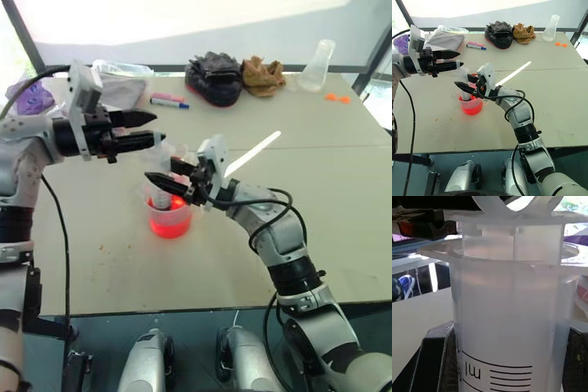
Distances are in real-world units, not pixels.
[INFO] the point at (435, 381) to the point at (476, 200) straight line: 2in
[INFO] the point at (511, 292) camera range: 3in
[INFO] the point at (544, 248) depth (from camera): 3in
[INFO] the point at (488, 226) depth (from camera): 3in
